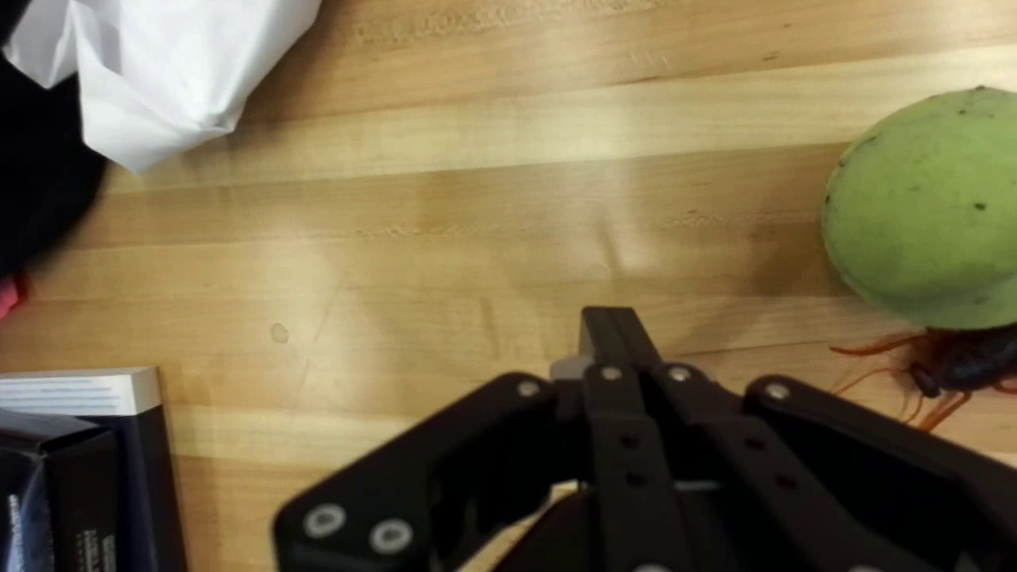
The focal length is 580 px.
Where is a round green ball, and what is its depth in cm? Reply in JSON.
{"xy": [930, 211], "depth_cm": 13.6}
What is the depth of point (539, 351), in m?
0.235
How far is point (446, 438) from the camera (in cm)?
10.2
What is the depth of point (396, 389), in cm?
25.6
